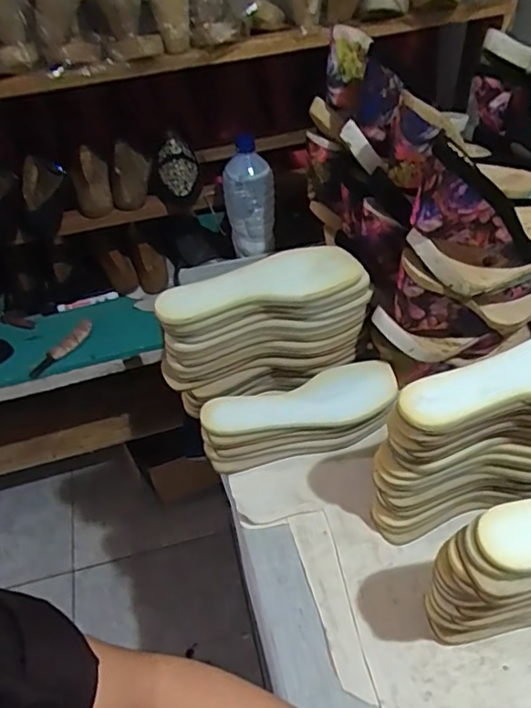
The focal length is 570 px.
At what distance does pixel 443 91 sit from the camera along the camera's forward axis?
118.3cm

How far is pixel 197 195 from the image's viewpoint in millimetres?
1003

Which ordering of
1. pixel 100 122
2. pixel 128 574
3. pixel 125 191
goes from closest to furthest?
pixel 100 122, pixel 125 191, pixel 128 574

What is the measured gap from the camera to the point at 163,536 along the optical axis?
1.440 metres

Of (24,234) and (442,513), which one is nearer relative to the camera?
(442,513)

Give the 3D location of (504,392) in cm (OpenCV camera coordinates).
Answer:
(20.7, 3.4, 48.4)

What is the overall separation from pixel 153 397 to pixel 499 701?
42.47 inches

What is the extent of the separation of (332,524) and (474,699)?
215mm

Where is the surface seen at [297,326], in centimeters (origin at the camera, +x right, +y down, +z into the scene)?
(3.9, -3.2, 67.9)

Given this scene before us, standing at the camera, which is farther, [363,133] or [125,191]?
[125,191]

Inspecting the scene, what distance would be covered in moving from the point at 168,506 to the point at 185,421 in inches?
9.08

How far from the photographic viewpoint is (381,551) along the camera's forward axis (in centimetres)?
61.0

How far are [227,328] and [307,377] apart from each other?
0.451 ft

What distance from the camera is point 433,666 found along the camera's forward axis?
1.715 ft

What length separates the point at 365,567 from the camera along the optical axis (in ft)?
1.962

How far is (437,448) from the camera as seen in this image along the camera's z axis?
1.669 feet

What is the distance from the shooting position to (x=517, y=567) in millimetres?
394

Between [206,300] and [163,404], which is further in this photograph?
[163,404]

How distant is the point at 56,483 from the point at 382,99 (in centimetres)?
129.6

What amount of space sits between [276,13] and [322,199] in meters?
0.259

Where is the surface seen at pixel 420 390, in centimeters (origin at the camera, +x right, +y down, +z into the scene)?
(13.4, 3.2, 49.0)

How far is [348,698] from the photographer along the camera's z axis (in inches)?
20.17

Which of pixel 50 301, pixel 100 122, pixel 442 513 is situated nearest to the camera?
pixel 442 513
